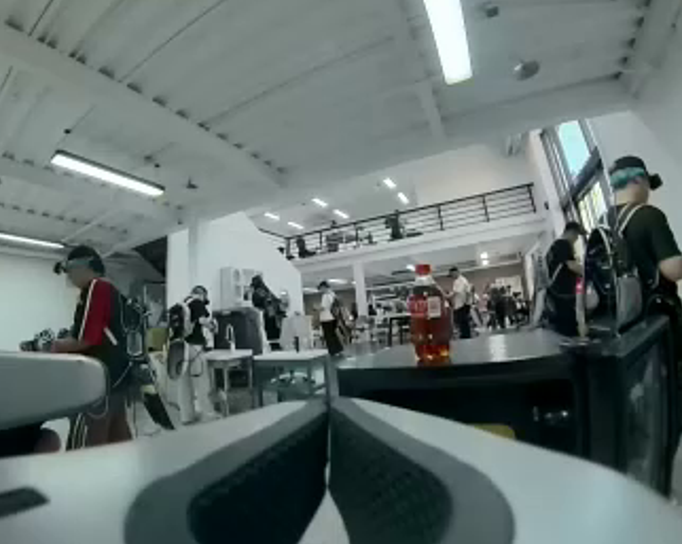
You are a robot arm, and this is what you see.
pixel of the red bottle = 428,320
black counter position in the image = 534,367
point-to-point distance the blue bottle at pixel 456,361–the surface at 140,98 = not found
deeper of the surface at 471,109 and the surface at 399,24 = the surface at 471,109
